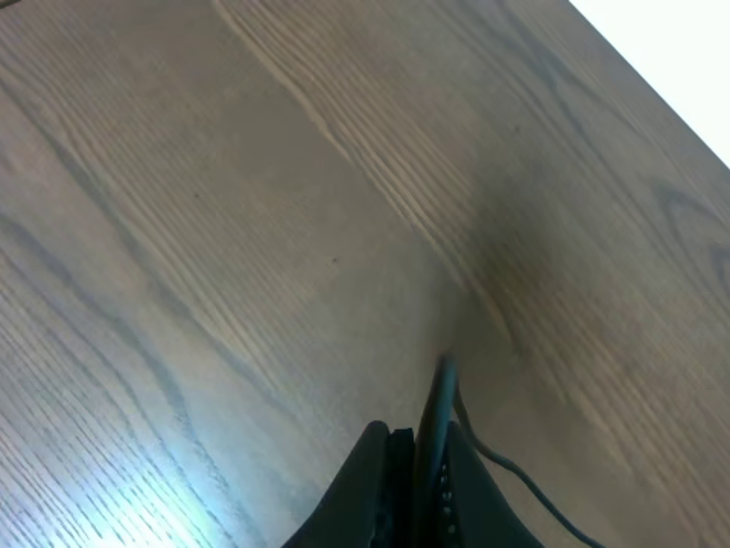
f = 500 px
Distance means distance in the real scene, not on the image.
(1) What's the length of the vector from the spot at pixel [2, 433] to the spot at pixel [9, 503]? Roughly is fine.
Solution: 0.05 metres
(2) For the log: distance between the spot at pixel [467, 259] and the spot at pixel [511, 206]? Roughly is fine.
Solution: 0.08 metres
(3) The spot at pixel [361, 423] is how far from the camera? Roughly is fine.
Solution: 0.40 metres
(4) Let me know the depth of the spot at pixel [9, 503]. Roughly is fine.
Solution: 0.36 metres
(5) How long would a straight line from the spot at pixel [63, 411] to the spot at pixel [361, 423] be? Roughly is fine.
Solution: 0.22 metres
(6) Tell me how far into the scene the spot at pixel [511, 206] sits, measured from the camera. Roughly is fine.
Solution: 0.47 metres
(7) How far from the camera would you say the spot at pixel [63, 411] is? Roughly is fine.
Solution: 0.38 metres
